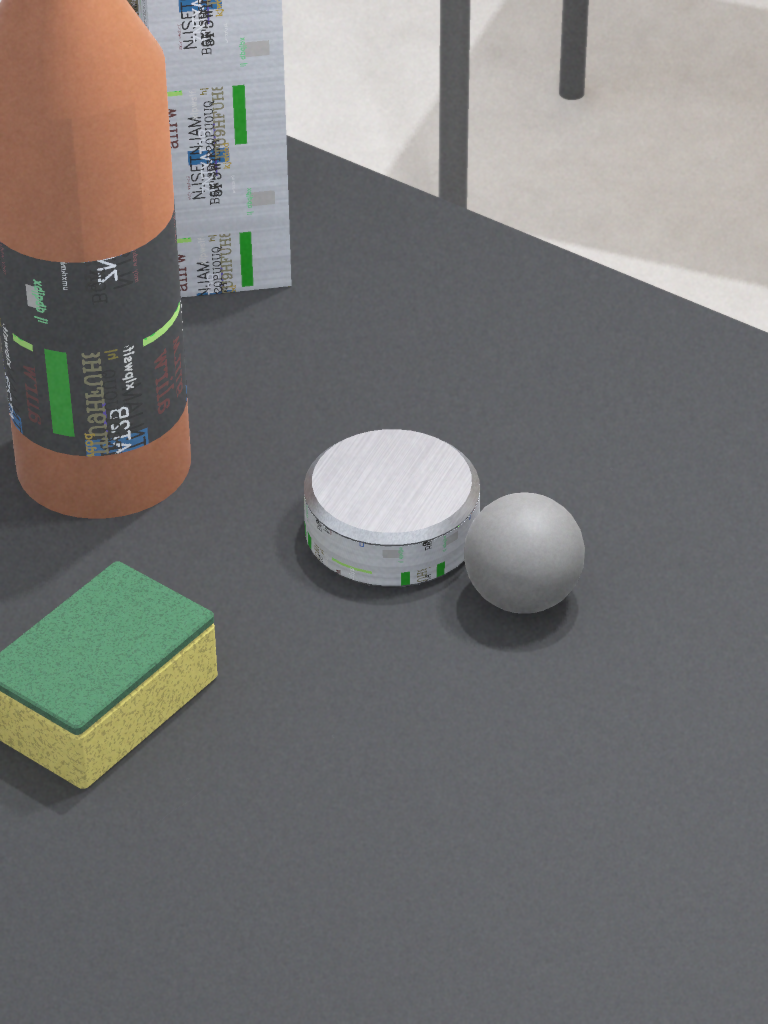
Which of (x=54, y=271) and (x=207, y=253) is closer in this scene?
(x=54, y=271)

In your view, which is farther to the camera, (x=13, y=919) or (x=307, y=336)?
(x=307, y=336)

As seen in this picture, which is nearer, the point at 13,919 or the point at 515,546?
the point at 13,919

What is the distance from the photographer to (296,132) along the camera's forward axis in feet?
9.874

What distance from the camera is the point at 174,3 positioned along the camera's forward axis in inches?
55.16

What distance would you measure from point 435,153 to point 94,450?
5.485 ft

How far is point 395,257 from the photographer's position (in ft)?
5.076

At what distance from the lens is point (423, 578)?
1338 mm

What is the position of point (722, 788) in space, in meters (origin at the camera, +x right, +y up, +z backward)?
(0.150, -0.122, -1.243)

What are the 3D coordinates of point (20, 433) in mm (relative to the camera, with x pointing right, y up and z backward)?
(-178, 38, -1372)

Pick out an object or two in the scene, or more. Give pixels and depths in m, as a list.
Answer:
- can (390, 507): 1.335 m

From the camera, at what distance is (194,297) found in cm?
152.0

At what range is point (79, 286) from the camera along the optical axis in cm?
129.0

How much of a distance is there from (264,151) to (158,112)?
20.9 cm

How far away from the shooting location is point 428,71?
10.171 feet

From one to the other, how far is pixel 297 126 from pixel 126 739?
183.9 centimetres

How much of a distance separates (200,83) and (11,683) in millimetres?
361

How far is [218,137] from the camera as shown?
145.7 cm
